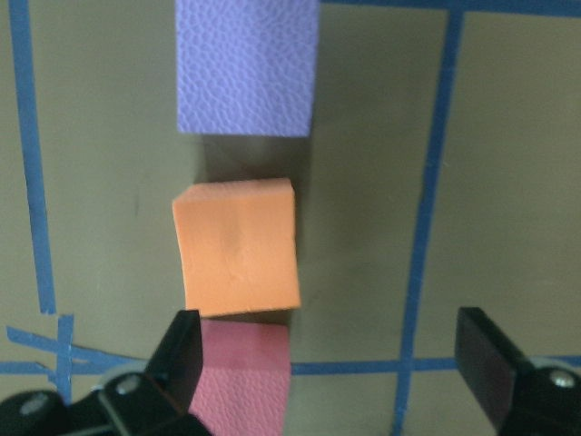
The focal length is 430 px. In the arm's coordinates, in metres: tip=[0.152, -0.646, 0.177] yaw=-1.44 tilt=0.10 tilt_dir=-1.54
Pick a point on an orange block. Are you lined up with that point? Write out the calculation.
Orange block: pixel (234, 226)
Where the gripper would land: (302, 238)
Offset right in the image: about -0.038 m
Offset up in the image: about 0.022 m
Image right, in the arm's axes = (cos(yaw), sin(yaw)) = (cos(-1.44), sin(-1.44)) = (0.130, -0.991)
Image up, in the arm's axes = (-sin(yaw), cos(yaw)) = (0.991, 0.130)
Move = offset right * image right + offset up * image up = -0.038 * (0.130, -0.991) + 0.022 * (0.991, 0.130) = (0.017, 0.041) m
New position = tip + move = (0.152, -0.646) + (0.017, 0.041) = (0.169, -0.605) m
Distance to move = sqrt(0.017^2 + 0.041^2) = 0.044 m
Lined up (within 0.02 m)? 0.044 >= 0.02, so no
